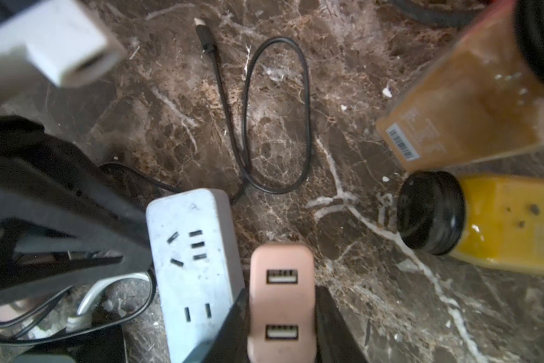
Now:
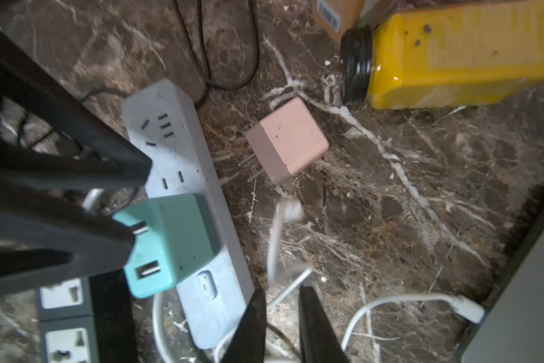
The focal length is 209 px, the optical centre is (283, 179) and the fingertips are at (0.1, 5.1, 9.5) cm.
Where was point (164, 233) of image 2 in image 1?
out of view
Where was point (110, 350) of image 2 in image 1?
out of view
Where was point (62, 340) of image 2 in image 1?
out of view
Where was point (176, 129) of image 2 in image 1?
[211, 252]
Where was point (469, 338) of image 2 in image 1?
out of view
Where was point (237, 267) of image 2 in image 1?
out of view
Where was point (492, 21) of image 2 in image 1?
out of view
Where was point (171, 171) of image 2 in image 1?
[198, 301]
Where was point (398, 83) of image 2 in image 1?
[493, 263]
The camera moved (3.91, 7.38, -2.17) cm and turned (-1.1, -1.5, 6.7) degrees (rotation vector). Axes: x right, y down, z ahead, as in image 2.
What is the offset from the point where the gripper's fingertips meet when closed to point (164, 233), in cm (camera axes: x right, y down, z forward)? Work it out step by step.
In image 1: out of view, so can't triangulate
Estimated depth ≈ 9.6 cm
Right of the camera ≈ -5.5 cm
Down from the camera ≈ 2.3 cm
From the fingertips = (right, down, depth) - fingertips = (-5.5, 2.3, 9.6) - (0.1, 5.1, 9.5) = (-5.6, -2.8, 0.1) cm
Is that point where the fingertips would close? no
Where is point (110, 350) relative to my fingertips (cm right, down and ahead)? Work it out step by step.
In image 1: out of view, so can't triangulate
Estimated depth ≈ 15.7 cm
Right of the camera ≈ -13.0 cm
Down from the camera ≈ 12.0 cm
From the fingertips = (right, down, depth) - fingertips = (-13.0, 12.0, 15.7) - (0.1, 5.1, 9.5) = (-13.1, 6.9, 6.2) cm
Is that point where the fingertips would close? no
